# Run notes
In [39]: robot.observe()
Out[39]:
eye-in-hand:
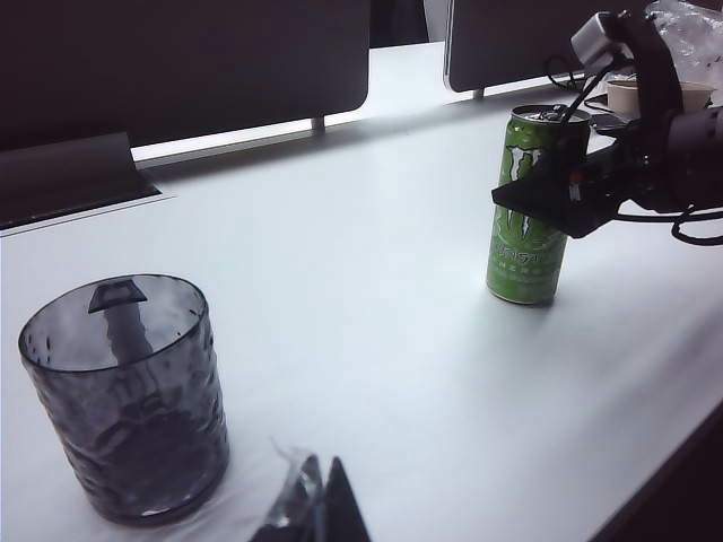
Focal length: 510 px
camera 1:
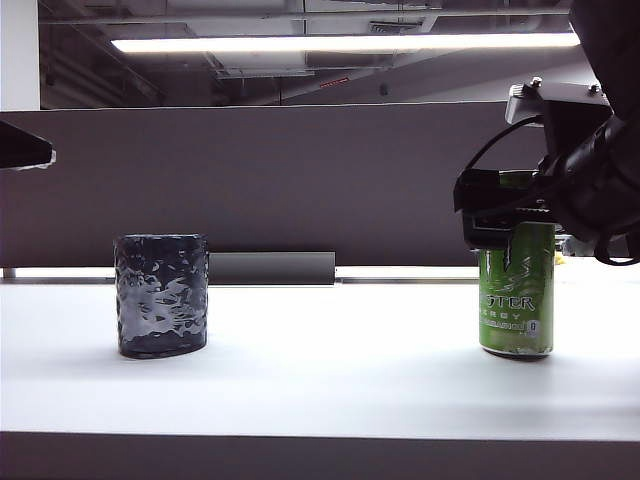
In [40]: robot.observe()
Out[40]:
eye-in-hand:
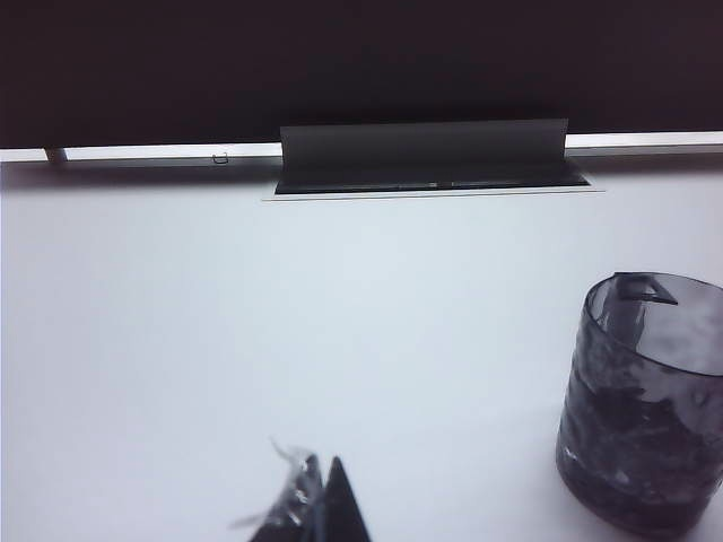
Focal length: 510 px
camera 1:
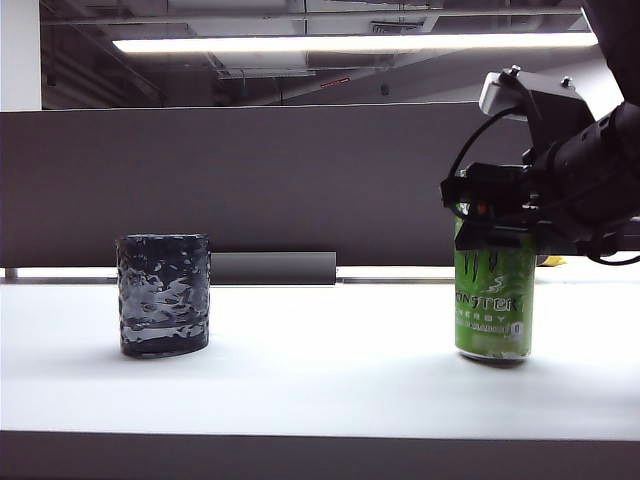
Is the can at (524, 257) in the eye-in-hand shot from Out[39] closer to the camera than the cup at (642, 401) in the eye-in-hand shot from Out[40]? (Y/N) N
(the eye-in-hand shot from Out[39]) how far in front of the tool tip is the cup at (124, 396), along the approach 9.4 centimetres
